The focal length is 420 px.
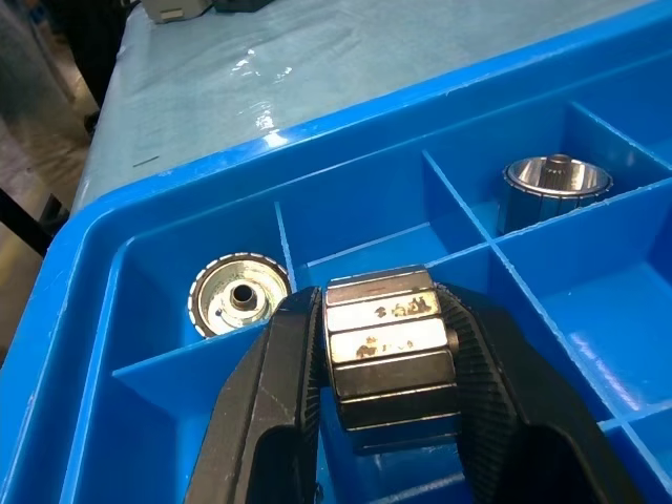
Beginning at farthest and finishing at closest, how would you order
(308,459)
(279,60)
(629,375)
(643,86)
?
(279,60) → (643,86) → (629,375) → (308,459)

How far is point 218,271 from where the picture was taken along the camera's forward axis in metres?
0.148

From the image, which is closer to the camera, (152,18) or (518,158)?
(518,158)

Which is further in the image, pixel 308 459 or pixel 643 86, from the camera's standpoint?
pixel 643 86

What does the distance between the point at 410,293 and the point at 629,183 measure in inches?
4.31

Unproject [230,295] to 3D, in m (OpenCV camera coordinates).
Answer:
(-0.035, 0.015, 0.143)

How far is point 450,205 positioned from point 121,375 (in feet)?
0.386

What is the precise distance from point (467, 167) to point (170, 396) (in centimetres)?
13.8

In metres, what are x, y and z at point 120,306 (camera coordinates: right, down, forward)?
(-0.069, 0.018, 0.134)

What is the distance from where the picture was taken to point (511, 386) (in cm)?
6.3

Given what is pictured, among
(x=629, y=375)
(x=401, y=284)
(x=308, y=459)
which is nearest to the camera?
(x=308, y=459)

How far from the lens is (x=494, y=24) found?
30.5cm

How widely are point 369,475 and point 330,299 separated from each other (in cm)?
6.5

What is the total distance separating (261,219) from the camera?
16.0 centimetres

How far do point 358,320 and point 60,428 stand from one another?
7.8cm

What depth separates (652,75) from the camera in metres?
0.160

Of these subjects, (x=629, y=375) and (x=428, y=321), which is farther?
(x=629, y=375)

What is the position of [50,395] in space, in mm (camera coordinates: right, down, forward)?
(-69, 35, 101)

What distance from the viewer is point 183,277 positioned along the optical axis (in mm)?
166

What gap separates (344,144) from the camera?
0.147 meters

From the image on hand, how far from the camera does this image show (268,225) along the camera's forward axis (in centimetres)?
16.2

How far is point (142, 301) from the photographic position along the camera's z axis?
0.147 metres

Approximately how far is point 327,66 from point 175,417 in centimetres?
27.3
